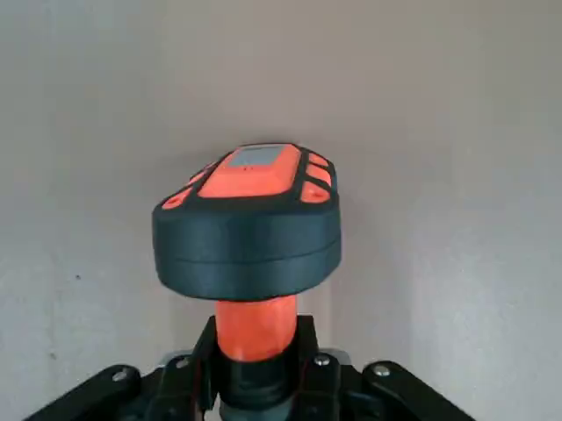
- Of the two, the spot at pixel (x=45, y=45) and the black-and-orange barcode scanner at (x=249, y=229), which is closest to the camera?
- the black-and-orange barcode scanner at (x=249, y=229)
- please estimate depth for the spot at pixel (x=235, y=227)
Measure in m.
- 0.105 m
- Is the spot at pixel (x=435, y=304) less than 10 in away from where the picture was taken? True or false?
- true
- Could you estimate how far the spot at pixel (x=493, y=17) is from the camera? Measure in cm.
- 19.5 cm
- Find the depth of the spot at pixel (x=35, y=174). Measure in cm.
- 21.5 cm
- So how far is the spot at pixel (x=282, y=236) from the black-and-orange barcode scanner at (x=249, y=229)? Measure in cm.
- 1.0 cm
